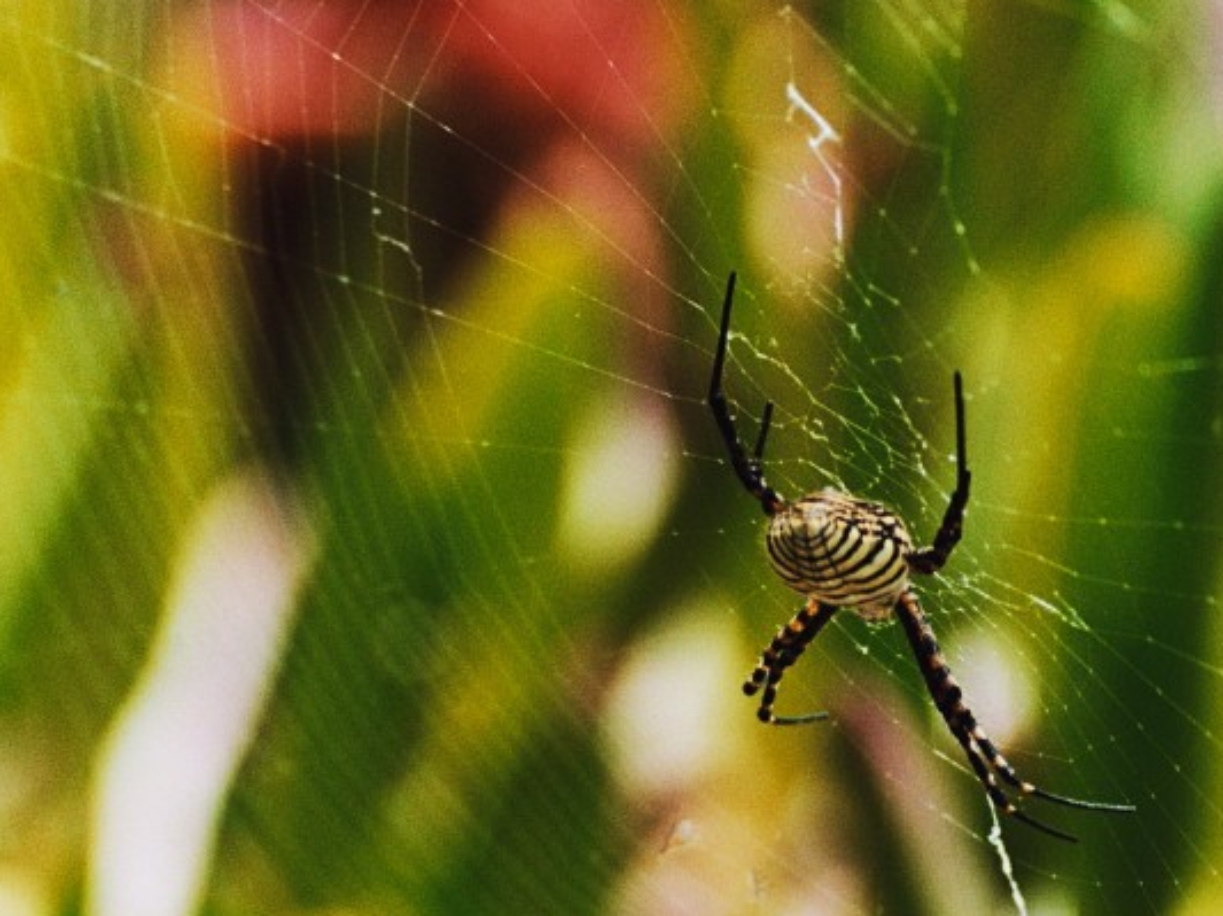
Q: Need the closer of the spider and the spot at (577, 453) to the camera.
A: the spider
Q: The spot at (1058, 168) is how far from the camera?
A: about 26.0 centimetres
Q: Quick one: depth of the spot at (957, 623)?
A: about 23.7 centimetres
Q: The spider seen at (863, 581) to the spot at (957, 623), how far?
A: about 2.5 centimetres
Q: Has the spot at (1081, 774) got more than 11 centimetres of space between it and the camera? Yes or no?
A: yes
